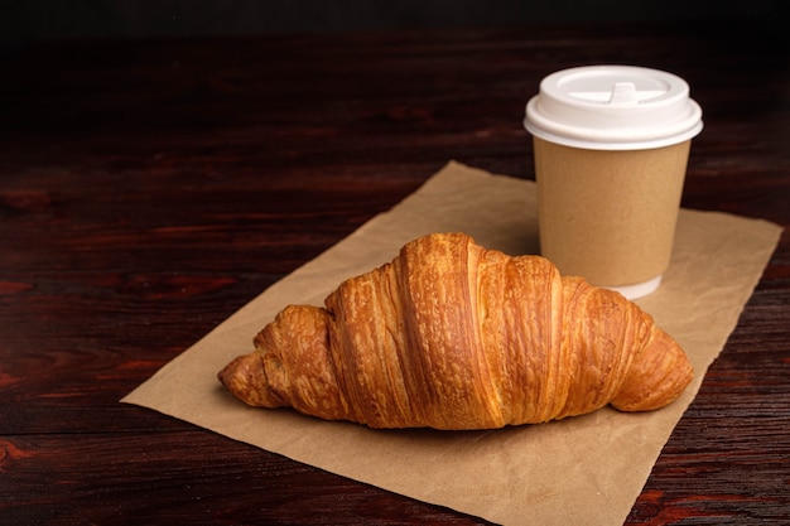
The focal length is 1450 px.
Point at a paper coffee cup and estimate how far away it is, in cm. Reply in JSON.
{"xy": [612, 172], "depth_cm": 64.0}
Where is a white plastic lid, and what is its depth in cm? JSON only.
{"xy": [613, 109], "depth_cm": 62.1}
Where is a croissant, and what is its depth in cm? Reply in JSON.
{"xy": [461, 347], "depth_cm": 55.3}
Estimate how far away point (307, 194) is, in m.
0.81
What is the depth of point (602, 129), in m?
0.63
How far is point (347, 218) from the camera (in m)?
0.78
